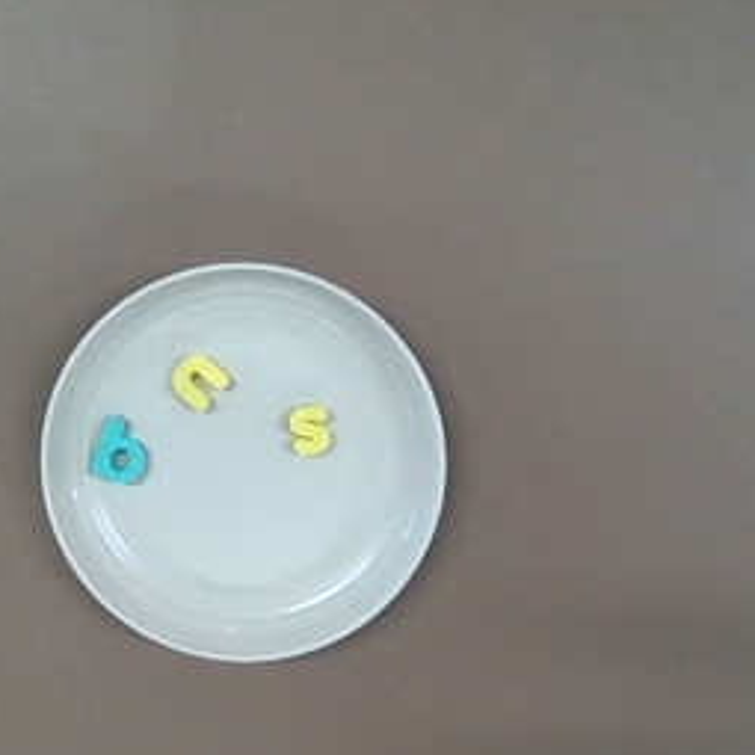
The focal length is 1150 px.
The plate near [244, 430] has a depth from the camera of 58 centimeters.
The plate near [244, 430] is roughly 20 centimeters across.
